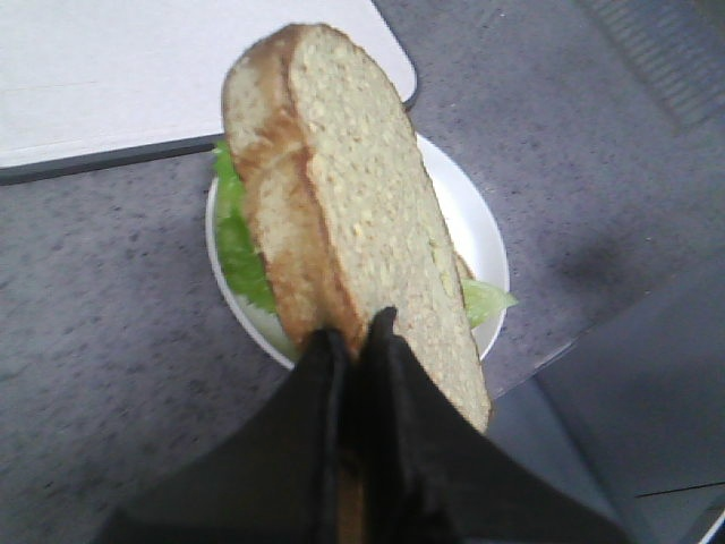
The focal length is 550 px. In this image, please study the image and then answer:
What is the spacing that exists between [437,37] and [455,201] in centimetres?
18.0

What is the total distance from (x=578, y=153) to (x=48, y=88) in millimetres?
392

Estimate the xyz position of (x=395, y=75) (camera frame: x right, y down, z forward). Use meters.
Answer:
(0.024, -0.128, 0.416)

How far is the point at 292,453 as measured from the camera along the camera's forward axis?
0.228 feet

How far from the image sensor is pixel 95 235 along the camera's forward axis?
0.894 ft

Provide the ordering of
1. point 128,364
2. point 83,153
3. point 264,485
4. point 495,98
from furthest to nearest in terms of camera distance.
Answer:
point 495,98
point 83,153
point 128,364
point 264,485

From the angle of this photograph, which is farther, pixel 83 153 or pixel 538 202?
pixel 538 202

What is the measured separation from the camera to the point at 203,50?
1.154 feet

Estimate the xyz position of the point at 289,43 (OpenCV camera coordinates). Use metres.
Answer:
(-0.015, -0.041, 0.112)

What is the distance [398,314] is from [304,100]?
5.2 centimetres

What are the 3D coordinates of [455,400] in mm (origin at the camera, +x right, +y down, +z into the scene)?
(25, 42, 152)

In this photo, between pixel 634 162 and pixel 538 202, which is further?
pixel 634 162

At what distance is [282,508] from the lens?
5.7 cm

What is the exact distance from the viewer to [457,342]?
0.165m

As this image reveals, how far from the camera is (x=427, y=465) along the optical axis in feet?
0.222

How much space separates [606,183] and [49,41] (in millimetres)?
415

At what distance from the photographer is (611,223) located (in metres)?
0.445

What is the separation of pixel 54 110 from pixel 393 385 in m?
0.274

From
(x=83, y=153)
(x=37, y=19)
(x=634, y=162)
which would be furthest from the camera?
(x=634, y=162)

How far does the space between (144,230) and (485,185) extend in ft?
0.782

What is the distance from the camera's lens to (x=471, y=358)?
0.175 metres

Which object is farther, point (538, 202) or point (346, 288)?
point (538, 202)

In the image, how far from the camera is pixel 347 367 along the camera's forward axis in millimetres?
106
